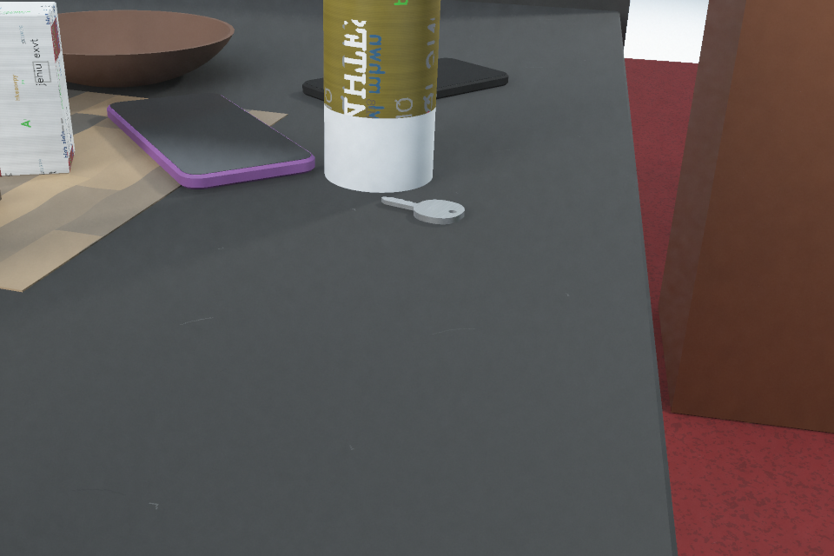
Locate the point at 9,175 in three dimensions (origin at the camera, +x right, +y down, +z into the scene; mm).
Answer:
(-215, -54, 490)

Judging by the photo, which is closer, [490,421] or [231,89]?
[490,421]

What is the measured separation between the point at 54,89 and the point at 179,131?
83mm

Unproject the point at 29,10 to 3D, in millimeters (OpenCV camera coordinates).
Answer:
(-194, -134, 467)

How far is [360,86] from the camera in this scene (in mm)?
467

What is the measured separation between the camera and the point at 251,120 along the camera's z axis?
1.873 ft

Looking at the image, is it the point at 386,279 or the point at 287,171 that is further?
the point at 287,171

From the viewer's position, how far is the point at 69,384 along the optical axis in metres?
0.313

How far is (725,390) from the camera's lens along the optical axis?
1.780 m

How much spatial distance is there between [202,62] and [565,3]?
523 mm

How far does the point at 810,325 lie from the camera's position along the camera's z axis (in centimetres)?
169.4

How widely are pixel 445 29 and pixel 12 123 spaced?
516 millimetres

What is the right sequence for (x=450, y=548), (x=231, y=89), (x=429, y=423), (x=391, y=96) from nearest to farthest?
1. (x=450, y=548)
2. (x=429, y=423)
3. (x=391, y=96)
4. (x=231, y=89)

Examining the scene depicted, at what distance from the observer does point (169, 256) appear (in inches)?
16.06

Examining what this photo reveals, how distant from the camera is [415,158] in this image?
19.29 inches

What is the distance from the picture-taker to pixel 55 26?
482 millimetres

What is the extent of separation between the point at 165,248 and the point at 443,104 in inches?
11.55
